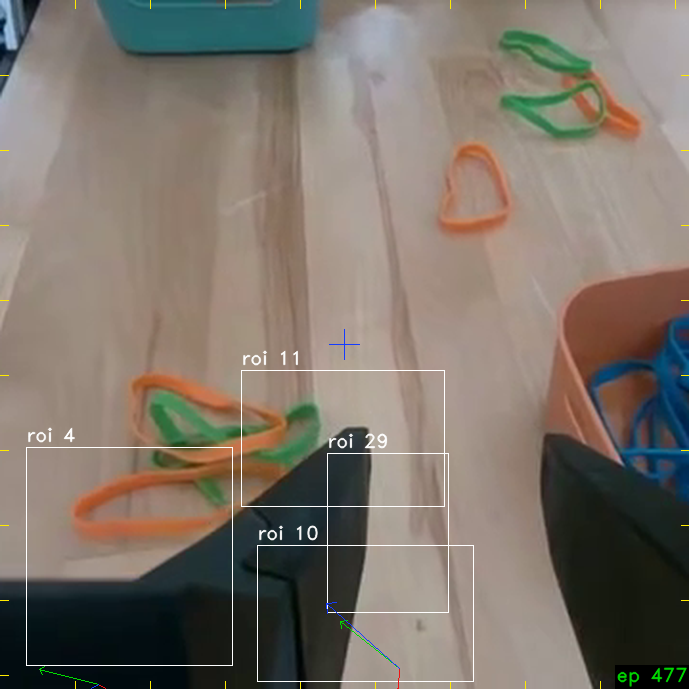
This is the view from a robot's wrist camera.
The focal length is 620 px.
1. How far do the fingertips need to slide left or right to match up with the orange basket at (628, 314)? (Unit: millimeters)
83 millimetres right, more or less.
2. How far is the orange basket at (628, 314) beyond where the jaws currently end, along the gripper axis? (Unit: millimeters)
About 151 millimetres, forward only.
